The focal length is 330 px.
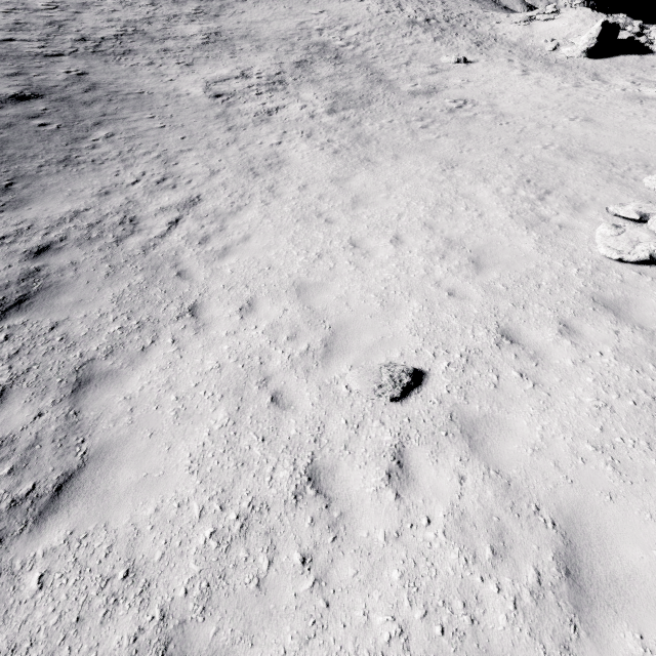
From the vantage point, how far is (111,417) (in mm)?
4844

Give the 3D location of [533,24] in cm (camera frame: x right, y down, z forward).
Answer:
(2015, -2979, 3216)

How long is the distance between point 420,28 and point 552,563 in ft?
143

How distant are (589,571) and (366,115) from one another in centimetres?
1846

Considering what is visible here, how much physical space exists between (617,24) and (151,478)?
40.1 metres

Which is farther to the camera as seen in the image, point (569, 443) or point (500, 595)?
point (569, 443)

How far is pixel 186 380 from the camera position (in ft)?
17.6

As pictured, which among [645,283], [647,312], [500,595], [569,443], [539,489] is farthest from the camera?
[645,283]

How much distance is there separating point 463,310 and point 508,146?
10101 millimetres

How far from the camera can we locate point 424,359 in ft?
18.3

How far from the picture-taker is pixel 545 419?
4.71 meters

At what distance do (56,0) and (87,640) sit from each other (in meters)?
38.6

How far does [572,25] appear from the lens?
3003 cm

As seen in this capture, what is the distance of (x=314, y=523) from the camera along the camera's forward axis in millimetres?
3887

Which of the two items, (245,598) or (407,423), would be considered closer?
(245,598)

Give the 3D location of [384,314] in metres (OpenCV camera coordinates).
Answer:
(1.11, -0.27, 6.43)

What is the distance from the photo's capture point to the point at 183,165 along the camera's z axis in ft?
37.5

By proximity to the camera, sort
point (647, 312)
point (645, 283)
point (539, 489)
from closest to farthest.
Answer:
point (539, 489)
point (647, 312)
point (645, 283)

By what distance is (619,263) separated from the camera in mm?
7109

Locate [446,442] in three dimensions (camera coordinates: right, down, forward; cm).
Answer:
(164, 158, 454)

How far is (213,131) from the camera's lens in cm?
1385

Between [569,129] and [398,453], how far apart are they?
16.5 metres

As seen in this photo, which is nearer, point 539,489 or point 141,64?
point 539,489
